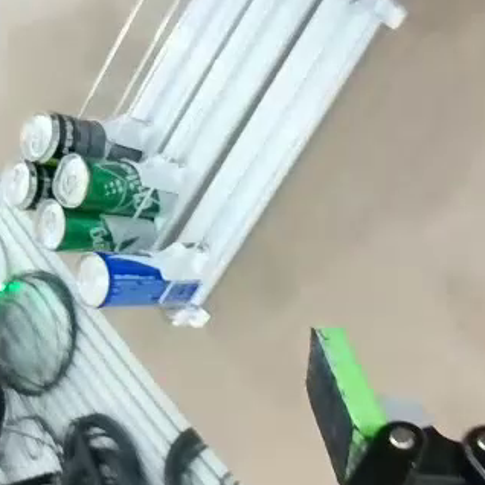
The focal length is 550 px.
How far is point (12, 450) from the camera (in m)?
1.014
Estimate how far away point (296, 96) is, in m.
0.525
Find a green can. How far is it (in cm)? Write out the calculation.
Position in the image: (105, 186)
Edges: (104, 212), (111, 162)
Span in the image = √((111 - 104)² + (212 - 162)²) = 50 px
Real span ≈ 4.9 cm
Distance from the camera = focal length · real span / span in the image = 550 · 4.9 / 50 = 53.9 cm
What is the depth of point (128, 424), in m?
0.829
